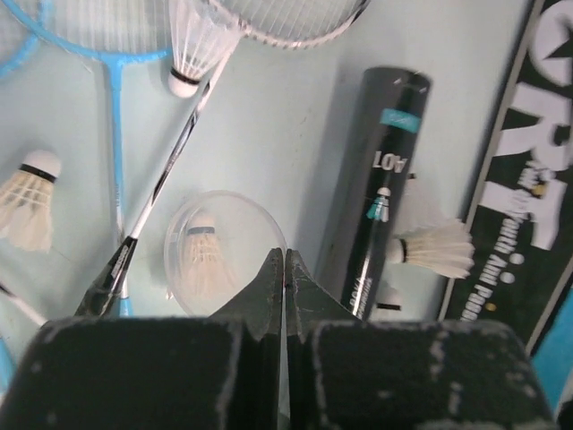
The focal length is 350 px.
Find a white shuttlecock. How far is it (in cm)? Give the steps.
Pixel: (27, 193)
Edges: (21, 248), (34, 152)
Apparent size = √((34 - 21)² + (248 - 152)²) = 97 px
Physical size ≈ 8.0 cm
Distance from the camera = focal length · physical size / apparent size = 350 · 8.0 / 97 = 28.9 cm
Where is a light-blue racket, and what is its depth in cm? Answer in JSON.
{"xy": [116, 33], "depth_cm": 29.7}
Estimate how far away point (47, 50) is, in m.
0.29
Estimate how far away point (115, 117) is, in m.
0.30
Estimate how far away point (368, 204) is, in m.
0.31
